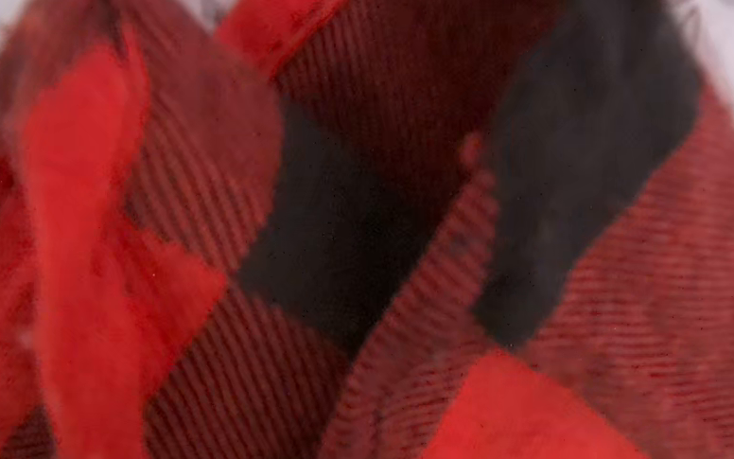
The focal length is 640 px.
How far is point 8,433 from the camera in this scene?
0.067 meters

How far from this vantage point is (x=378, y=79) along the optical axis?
7.3cm

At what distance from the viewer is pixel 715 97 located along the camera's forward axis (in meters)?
0.080

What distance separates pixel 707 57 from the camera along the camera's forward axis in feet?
0.277

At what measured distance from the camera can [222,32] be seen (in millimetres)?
68

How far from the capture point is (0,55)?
0.208 feet

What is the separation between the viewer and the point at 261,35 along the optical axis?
0.227 ft

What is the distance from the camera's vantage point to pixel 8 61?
2.49 inches
